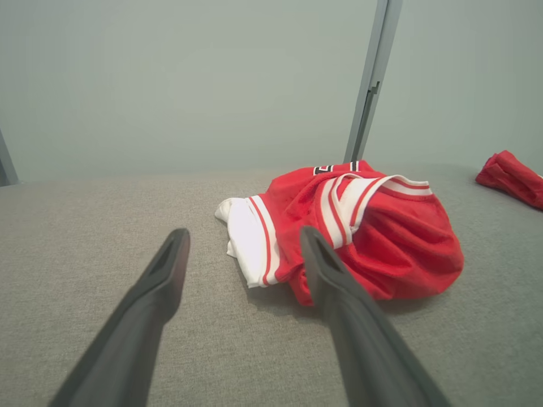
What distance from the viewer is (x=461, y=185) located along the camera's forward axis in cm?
51.0

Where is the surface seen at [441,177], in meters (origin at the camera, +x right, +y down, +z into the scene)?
(0.316, -0.048, 0.541)

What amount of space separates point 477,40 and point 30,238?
1.15 m

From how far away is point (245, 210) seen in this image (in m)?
0.31

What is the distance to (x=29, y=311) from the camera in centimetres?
20.4

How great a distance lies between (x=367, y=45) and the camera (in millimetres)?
767

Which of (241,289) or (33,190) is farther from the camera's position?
(33,190)

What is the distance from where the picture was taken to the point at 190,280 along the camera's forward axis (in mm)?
248

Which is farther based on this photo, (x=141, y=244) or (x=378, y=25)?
(x=378, y=25)

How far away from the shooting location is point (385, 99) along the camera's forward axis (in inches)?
33.83

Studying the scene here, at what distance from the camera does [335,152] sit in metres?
0.89

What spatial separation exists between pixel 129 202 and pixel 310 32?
24.44 inches

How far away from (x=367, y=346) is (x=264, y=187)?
37.7 centimetres

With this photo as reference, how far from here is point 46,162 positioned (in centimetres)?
68.6

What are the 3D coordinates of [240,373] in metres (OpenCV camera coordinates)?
(-0.022, 0.121, 0.189)

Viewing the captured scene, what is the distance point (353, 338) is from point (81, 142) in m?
0.83

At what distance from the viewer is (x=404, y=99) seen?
0.88m

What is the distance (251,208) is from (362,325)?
25.5 centimetres

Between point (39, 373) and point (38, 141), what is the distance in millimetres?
710

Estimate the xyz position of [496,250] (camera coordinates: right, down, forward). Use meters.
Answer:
(0.262, 0.055, 0.334)

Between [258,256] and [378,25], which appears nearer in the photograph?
[258,256]

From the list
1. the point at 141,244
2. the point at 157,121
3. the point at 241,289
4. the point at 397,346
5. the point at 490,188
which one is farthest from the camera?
the point at 157,121

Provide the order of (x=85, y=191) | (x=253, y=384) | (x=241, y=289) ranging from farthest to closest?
(x=85, y=191)
(x=241, y=289)
(x=253, y=384)
